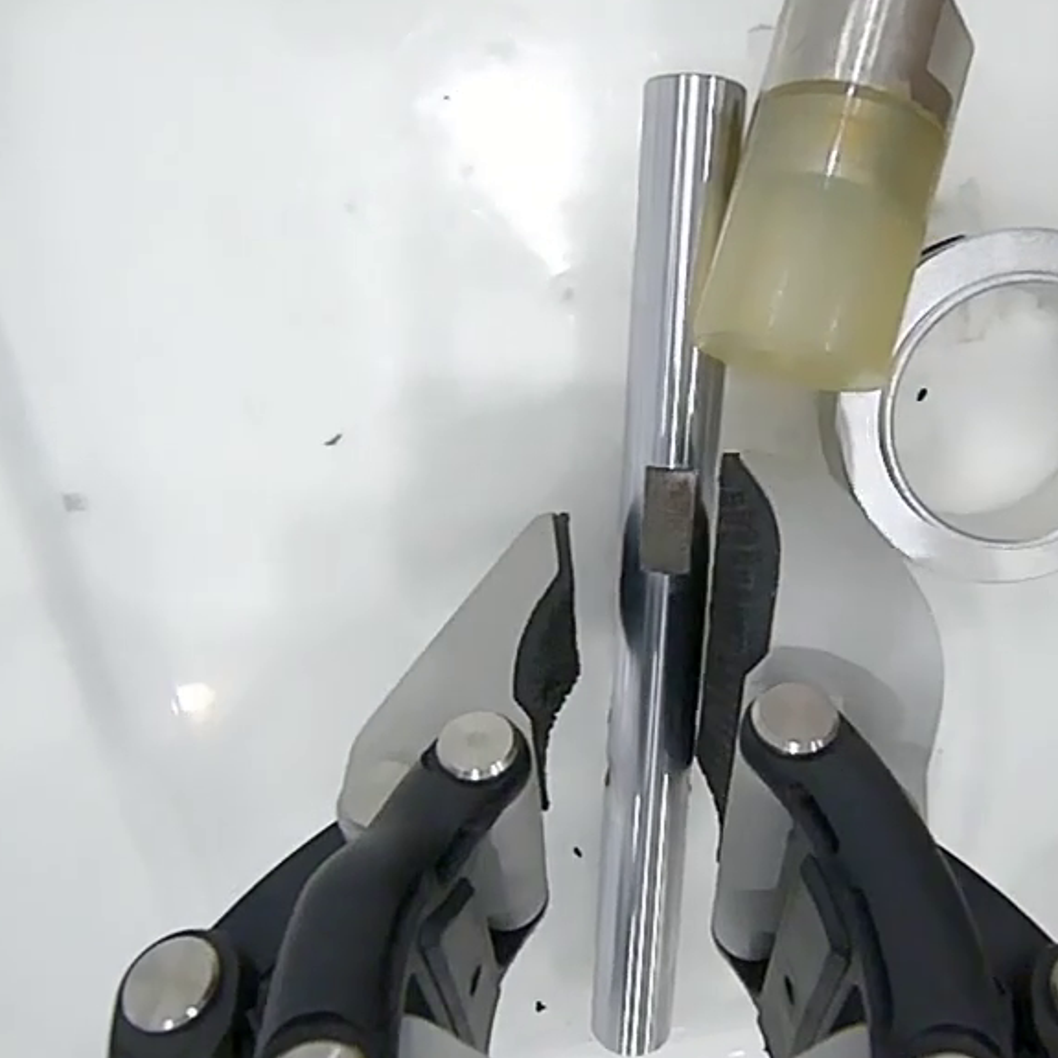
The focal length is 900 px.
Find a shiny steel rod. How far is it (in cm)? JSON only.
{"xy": [694, 118], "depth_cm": 12.0}
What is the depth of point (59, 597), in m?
0.142
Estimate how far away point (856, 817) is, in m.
0.080
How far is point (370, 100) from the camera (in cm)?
12.7
